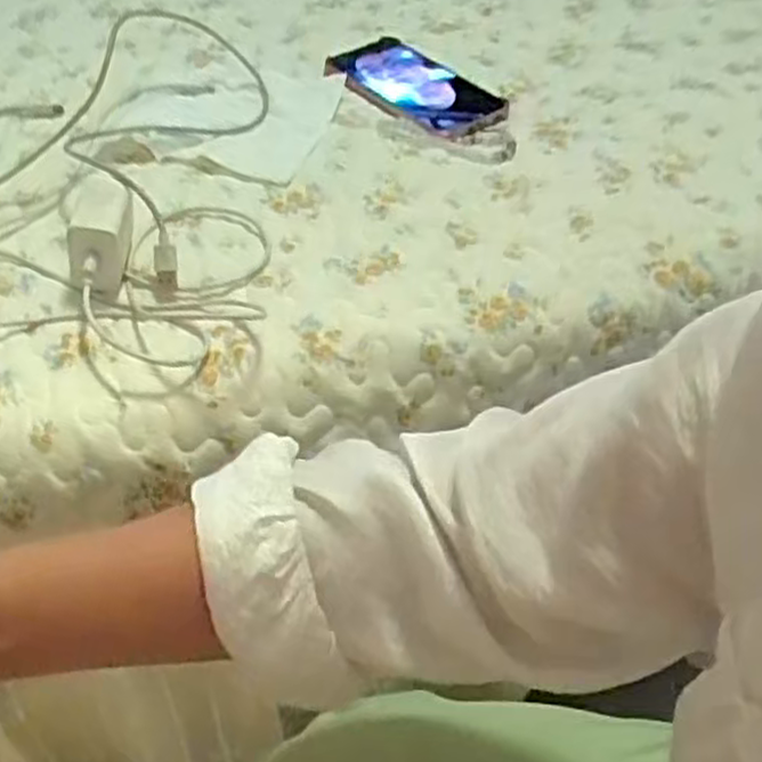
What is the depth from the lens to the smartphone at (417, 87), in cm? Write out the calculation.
Edges: (345, 51), (485, 128)
Real span parallel to the image plane: about 13.4 cm
Span in pixels = sqrt((485 - 345)^2 + (128 - 51)^2) = 160 px
Focal length: about 840 px
Depth = focal length * real span / span in pixels = 840 * 13.4 / 160 = 70.3 cm
